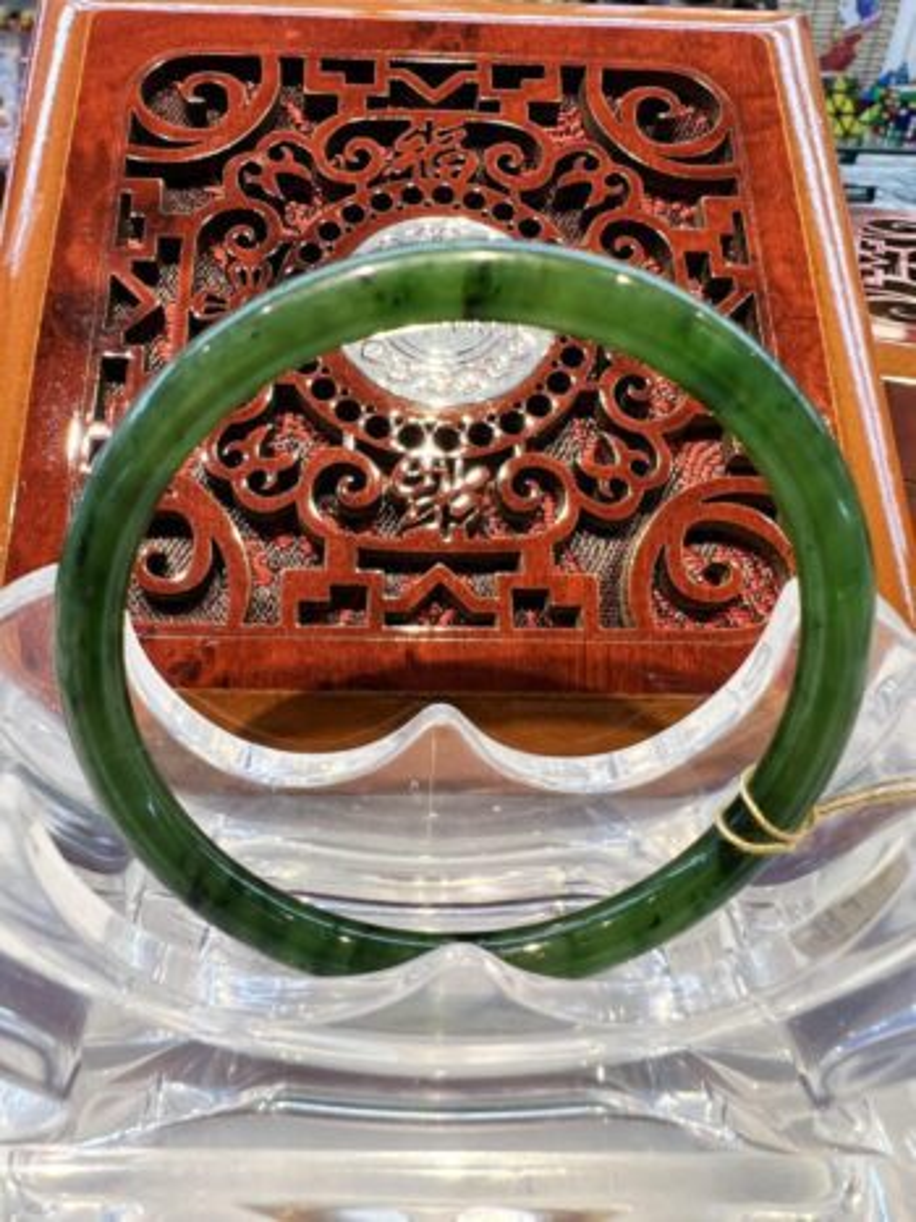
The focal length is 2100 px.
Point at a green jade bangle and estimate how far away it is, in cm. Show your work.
Location: (451, 299)
Opposite edges: (58, 645), (859, 519)
Apparent span = sqrt((859 - 58)^2 + (645 - 519)^2) = 811 px
Physical span ≈ 7.4 cm
Distance from the camera = focal length * physical span / apparent span = 2100 * 7.4 / 811 = 19.2 cm
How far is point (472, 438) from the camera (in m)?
0.276
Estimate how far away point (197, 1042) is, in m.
0.196
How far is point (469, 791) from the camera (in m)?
0.233
